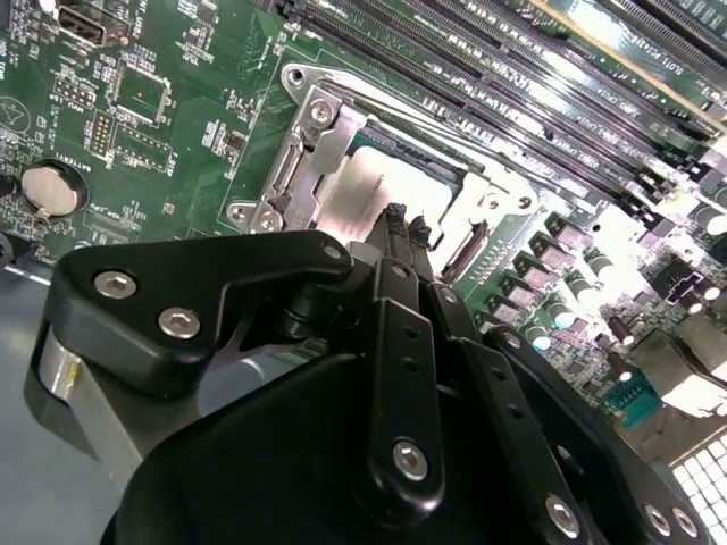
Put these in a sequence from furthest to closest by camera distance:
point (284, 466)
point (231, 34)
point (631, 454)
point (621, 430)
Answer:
1. point (621, 430)
2. point (231, 34)
3. point (631, 454)
4. point (284, 466)

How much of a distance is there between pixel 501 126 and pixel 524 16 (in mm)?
33

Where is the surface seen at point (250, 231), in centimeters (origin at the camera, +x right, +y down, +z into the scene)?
(-4.3, -1.5, 17.4)

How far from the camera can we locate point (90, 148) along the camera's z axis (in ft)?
0.537

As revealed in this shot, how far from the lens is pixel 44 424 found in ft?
0.262

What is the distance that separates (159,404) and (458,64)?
129 mm

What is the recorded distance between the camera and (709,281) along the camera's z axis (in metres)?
0.176

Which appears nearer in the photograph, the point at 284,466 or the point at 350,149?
the point at 284,466

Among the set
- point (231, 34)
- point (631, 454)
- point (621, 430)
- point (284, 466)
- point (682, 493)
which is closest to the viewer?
point (284, 466)

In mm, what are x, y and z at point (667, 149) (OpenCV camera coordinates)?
(106, -42, 154)

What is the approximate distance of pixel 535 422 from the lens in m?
0.083

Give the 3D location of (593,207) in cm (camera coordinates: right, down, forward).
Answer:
(8.8, -2.4, 17.0)

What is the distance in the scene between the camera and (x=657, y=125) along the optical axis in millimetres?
151

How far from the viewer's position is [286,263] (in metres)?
0.099

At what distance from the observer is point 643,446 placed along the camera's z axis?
20.8 centimetres

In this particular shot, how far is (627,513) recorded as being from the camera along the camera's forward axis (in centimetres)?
7.7

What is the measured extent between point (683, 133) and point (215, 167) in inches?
6.39

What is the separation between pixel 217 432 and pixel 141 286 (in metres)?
0.028

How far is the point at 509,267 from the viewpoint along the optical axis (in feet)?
0.607

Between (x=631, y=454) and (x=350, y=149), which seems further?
(x=350, y=149)

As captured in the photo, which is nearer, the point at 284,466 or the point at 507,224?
the point at 284,466

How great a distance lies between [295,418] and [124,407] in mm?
25

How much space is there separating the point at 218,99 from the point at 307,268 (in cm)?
8.6
